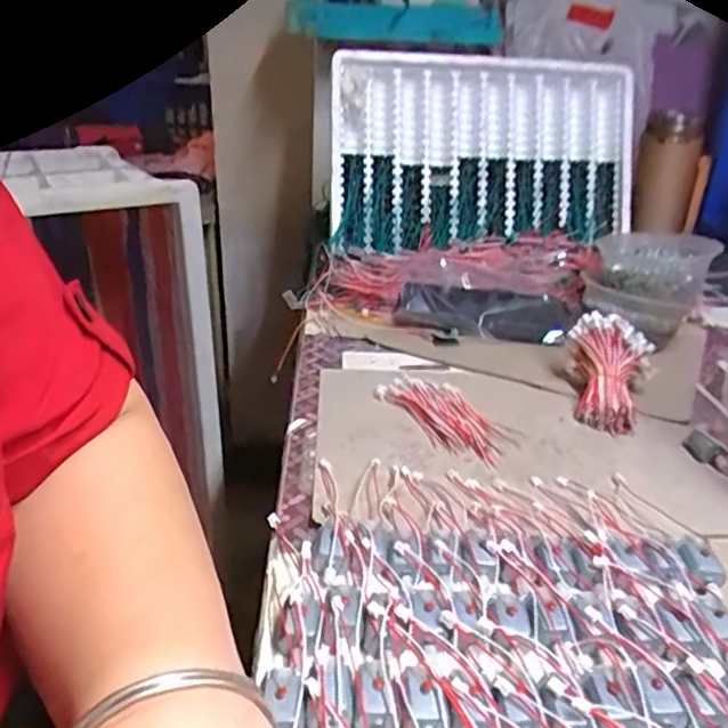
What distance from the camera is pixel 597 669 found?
11.61 inches

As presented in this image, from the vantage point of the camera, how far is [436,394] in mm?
526

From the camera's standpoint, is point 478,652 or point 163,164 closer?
point 478,652

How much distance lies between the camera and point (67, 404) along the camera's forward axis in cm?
26.5

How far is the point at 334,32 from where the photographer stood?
0.961 meters

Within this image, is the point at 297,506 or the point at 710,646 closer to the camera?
the point at 710,646

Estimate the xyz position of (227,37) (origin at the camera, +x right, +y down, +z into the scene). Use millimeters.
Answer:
(-239, -573, 1177)

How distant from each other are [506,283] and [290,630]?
502mm

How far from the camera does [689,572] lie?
1.138 feet

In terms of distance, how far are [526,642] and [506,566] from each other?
0.053 m

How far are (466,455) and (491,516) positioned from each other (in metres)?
0.079

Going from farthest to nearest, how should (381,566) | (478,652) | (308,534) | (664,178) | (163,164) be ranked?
(163,164)
(664,178)
(308,534)
(381,566)
(478,652)

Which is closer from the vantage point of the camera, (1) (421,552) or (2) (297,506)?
(1) (421,552)

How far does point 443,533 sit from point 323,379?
0.730 ft

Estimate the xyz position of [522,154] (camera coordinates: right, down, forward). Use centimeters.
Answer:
(19.0, -25.2, 80.8)

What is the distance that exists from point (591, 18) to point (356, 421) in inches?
31.41

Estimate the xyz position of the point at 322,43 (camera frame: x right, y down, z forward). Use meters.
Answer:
(-0.061, -0.469, 0.984)

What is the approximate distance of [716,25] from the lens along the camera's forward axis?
1278mm

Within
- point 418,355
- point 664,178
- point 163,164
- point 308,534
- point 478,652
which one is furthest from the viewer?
point 163,164

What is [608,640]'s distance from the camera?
30.7 cm

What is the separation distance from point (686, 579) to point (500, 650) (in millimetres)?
115

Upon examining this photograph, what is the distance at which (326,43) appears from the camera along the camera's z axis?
0.986 metres

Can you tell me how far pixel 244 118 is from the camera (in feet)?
4.079
